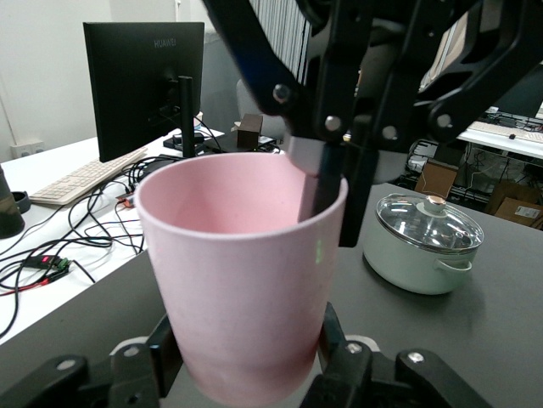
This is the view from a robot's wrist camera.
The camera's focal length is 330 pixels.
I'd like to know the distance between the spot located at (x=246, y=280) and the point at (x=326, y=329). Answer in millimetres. 61
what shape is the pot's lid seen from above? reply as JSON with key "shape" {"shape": "round"}
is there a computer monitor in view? Yes, there is
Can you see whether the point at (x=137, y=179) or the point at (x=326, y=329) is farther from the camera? point at (x=137, y=179)
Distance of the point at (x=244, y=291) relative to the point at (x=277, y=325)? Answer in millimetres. 19
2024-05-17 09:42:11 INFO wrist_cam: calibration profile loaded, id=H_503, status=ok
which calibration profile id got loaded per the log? The loaded calibration profile id is H_503.
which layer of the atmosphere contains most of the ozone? The stratosphere
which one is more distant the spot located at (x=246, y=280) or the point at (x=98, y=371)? point at (x=98, y=371)
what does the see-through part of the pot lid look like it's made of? It looks like it's made of glass.
